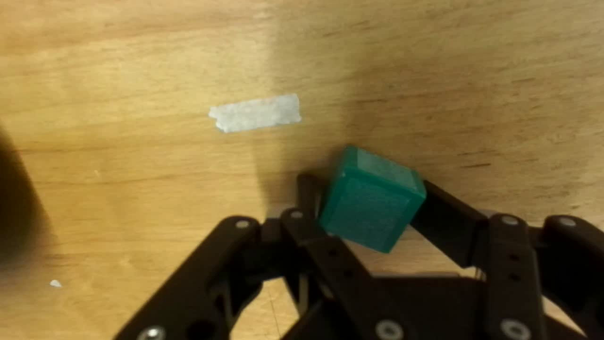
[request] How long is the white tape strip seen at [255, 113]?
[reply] 40 millimetres
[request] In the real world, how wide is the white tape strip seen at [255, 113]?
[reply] 13 millimetres
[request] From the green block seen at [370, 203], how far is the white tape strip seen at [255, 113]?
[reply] 63 millimetres
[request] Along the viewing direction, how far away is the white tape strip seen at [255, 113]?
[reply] 153 millimetres
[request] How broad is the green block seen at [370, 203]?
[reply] 34 millimetres
